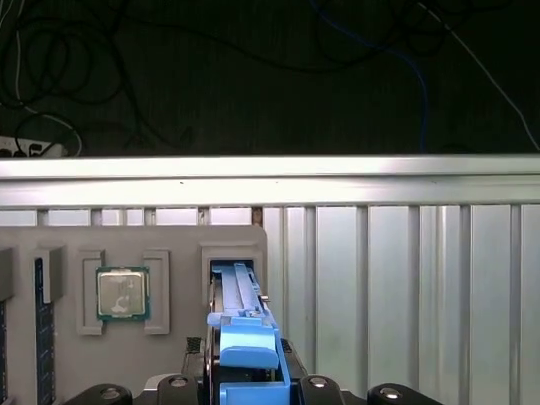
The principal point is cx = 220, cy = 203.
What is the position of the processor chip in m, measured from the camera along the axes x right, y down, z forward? (-0.067, 0.064, 0.276)
